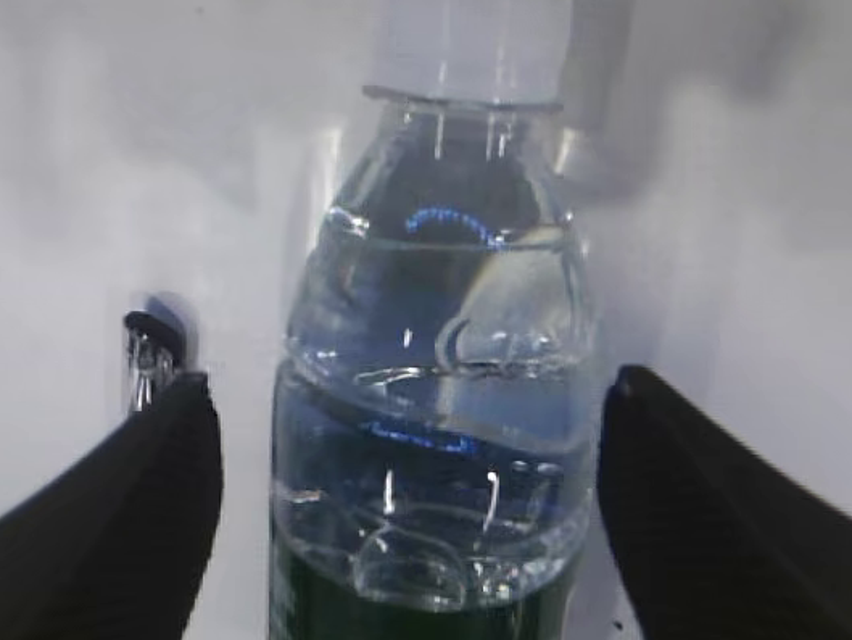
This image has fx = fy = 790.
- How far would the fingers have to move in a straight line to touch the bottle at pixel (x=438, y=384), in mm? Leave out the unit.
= 7
